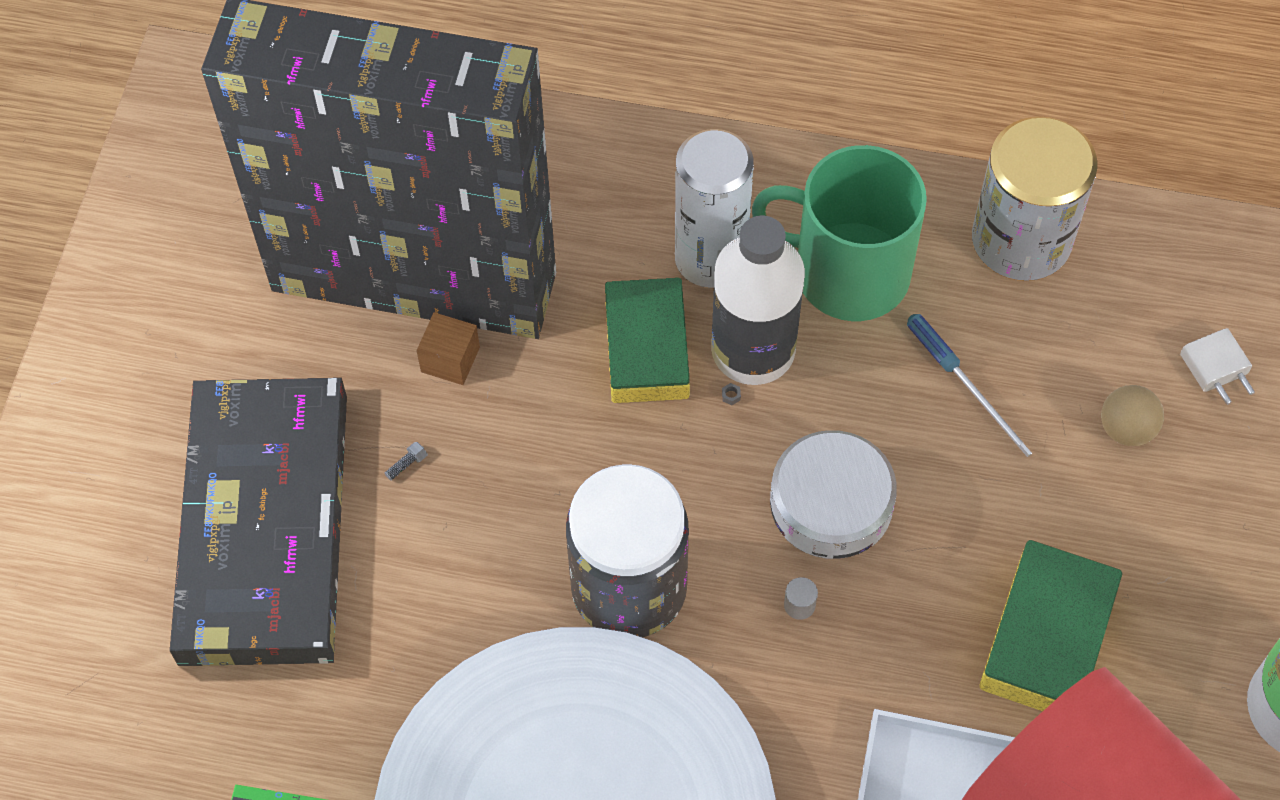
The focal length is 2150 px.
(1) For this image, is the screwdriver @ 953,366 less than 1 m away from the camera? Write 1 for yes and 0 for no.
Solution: 0
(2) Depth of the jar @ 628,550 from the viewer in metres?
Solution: 1.35 m or so.
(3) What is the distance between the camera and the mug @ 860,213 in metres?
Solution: 1.58 m.
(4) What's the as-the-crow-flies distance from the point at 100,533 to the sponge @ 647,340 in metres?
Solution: They're about 0.40 m apart.
